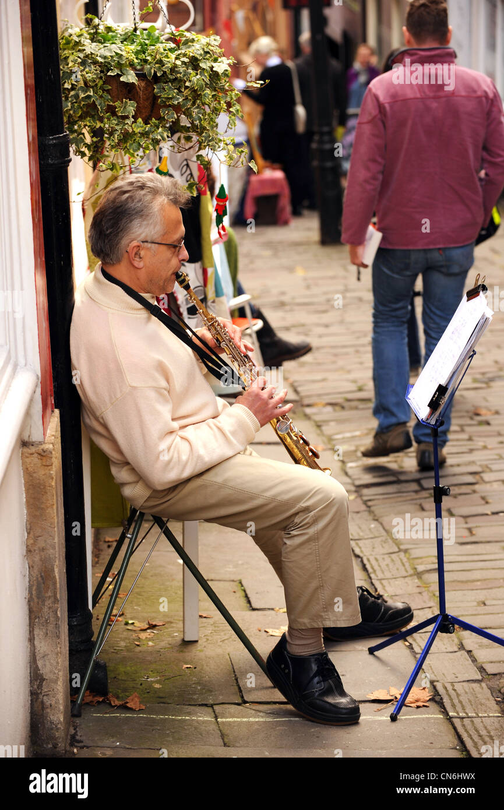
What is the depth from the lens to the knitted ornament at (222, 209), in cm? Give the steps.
Edge pixels: (221, 183), (221, 240)
Physical size across the view: about 23.7 cm
Size in pixels = 240 - 183 = 57 px
Focal length: about 1090 px
Depth = focal length * physical size / size in pixels = 1090 * 23.7 / 57 = 453.2 cm
